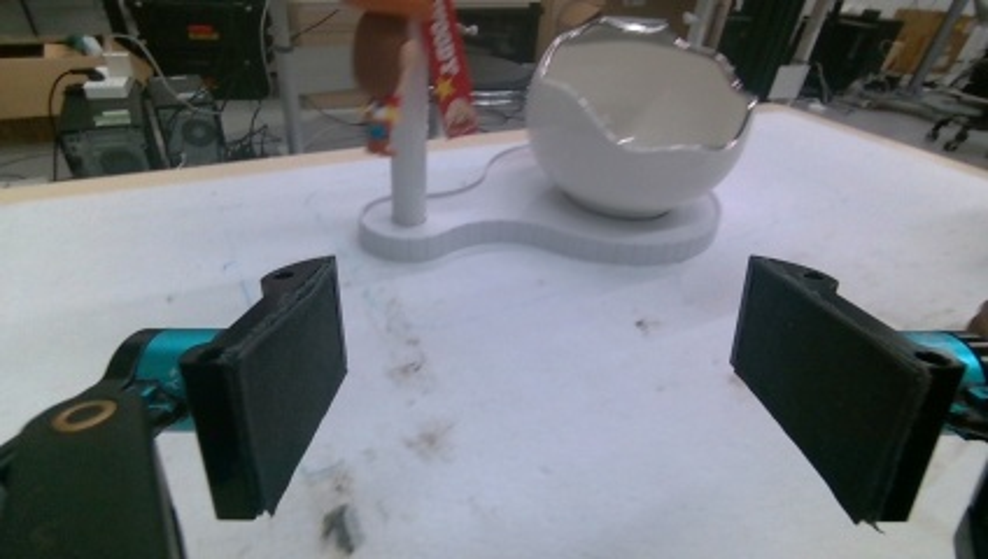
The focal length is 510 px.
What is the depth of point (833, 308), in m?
0.078
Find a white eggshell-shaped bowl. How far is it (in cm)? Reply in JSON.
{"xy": [634, 124], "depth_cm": 37.0}
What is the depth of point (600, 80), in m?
0.344
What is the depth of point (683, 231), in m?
0.320
